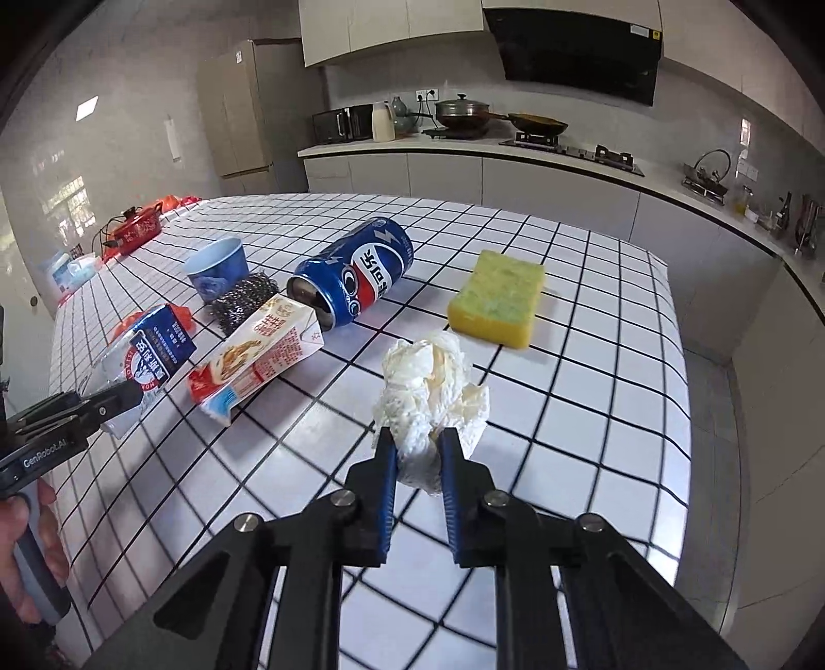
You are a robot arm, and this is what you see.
If the arm reached for the image centre instead of the steel scourer located at (242, 303), which way would it be off from the steel scourer located at (242, 303), left or right? Answer: right
Which way should the gripper drift, left or right, to steer clear of the stove located at (566, 149)? Answer: left
Mirror this picture across its horizontal midline: is the stove located at (566, 149) now right or left of centre? Answer: right
A rangefinder aimed at the yellow sponge located at (498, 297) accidentally measured the stove located at (566, 149) instead. Is the resulting reading for the yellow sponge located at (498, 297) too low or too high? Answer: too high
If a cursor moved straight across the picture from right to left, would it pass the steel scourer located at (242, 303) before the crumpled white paper wad located at (430, 386)? Answer: no
Assuming the steel scourer located at (242, 303) and the stove located at (566, 149) were identical in real size, which would cover more pixels, the stove located at (566, 149) or the steel scourer located at (242, 303)? Answer: the steel scourer
